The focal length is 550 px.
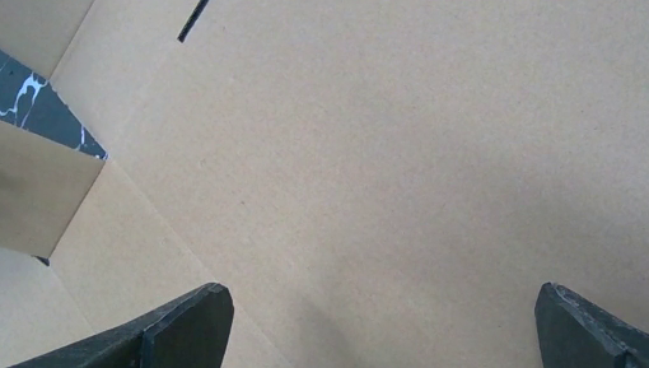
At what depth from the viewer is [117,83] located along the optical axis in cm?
27.0

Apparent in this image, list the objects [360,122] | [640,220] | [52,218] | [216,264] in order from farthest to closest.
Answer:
1. [52,218]
2. [216,264]
3. [360,122]
4. [640,220]

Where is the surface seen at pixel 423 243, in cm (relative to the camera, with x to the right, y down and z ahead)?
(3.1, 1.9, 17.0)

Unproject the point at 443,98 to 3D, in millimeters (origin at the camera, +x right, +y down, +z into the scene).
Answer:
(38, -27, 176)

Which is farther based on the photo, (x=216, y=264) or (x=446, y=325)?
(x=216, y=264)

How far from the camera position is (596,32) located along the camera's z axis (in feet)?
0.50

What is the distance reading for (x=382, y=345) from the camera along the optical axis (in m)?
0.17

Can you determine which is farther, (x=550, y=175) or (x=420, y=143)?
(x=420, y=143)

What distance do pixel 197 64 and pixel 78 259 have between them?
0.10 meters

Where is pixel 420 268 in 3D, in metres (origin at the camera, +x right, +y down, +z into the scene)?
(0.030, 0.026, 0.168)

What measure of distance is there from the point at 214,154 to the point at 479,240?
115 mm

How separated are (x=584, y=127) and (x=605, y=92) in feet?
0.04

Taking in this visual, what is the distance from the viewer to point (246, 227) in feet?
0.69

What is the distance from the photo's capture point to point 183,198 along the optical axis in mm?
232

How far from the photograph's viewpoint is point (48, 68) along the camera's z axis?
303 mm

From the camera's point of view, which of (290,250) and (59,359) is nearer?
(59,359)

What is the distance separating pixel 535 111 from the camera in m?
0.16

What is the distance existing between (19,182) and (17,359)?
0.278 ft

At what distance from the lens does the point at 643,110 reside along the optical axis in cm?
14.1

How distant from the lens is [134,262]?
0.791 feet

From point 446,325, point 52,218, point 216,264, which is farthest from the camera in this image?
point 52,218

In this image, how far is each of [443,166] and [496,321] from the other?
0.05 meters

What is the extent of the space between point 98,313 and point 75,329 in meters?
0.02
